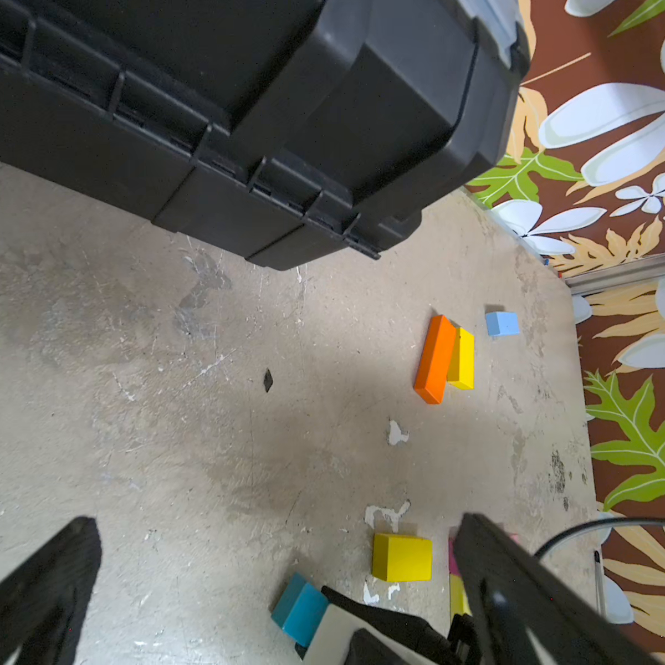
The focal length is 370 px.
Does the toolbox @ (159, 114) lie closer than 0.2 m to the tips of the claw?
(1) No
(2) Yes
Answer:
(2)
